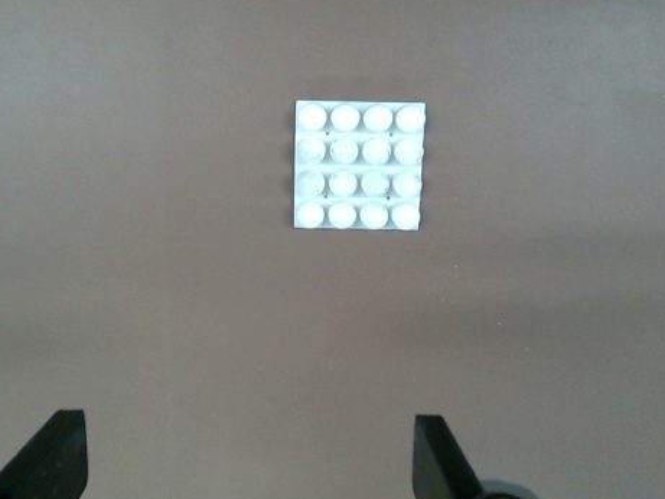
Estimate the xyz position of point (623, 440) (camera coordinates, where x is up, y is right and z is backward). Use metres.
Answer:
(-0.211, 0.321, -0.648)

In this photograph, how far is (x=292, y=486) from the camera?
64.3cm

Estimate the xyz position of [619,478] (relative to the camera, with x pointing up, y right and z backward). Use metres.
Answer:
(-0.256, 0.320, -0.658)

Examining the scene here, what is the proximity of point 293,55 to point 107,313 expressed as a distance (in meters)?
0.332

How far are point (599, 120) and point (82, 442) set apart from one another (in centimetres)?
55.8

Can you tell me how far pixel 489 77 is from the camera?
55.0cm

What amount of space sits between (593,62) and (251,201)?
0.363m

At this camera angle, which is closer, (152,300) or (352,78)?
(352,78)

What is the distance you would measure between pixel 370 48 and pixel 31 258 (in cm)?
41.1

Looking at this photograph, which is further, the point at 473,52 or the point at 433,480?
the point at 473,52

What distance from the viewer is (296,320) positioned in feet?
1.961

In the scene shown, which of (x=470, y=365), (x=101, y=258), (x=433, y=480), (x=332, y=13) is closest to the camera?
(x=433, y=480)

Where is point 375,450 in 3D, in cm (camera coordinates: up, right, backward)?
(-22.4, 4.7, -63.7)

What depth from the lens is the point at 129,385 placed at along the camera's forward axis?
605 millimetres

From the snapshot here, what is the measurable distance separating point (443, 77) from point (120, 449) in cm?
53.1

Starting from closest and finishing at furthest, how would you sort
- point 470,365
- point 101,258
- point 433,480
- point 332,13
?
1. point 433,480
2. point 332,13
3. point 101,258
4. point 470,365

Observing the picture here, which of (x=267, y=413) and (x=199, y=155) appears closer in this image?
(x=199, y=155)

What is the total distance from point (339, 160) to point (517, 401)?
1.078ft

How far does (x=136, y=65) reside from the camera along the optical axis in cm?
52.8

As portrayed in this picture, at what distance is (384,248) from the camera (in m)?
0.585

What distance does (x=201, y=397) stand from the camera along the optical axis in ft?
2.010

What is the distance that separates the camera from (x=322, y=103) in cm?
54.3

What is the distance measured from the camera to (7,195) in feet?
1.803
